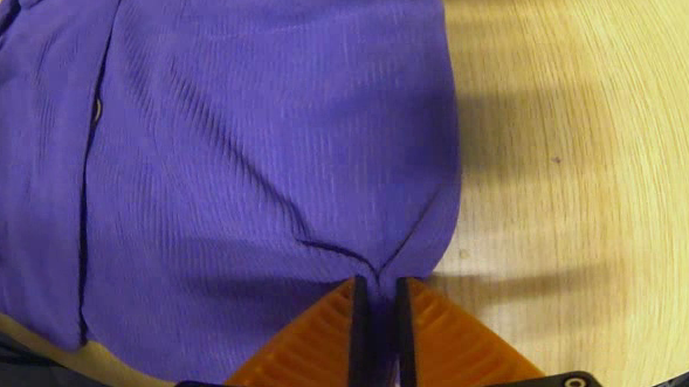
Prompt: If you measured straight from the spot at pixel column 259, row 363 to the spot at pixel column 518, row 33 with a ruler, what would you get (metres)? A rough figure will do.
Response: about 0.17 m

Prompt: Range to the spot at pixel column 309, row 122 (metres)? A rough figure will do.
Response: about 0.14 m

Prompt: Guess how far the spot at pixel column 308, row 316 is from the lens. Answer in metres. A rough figure will do.
Response: about 0.12 m

Prompt: Range to the spot at pixel column 85, row 304 (metres)? A rough figure will do.
Response: about 0.16 m

Prompt: hey which is further back, the spot at pixel column 259, row 363 or the spot at pixel column 225, row 71
Response: the spot at pixel column 225, row 71

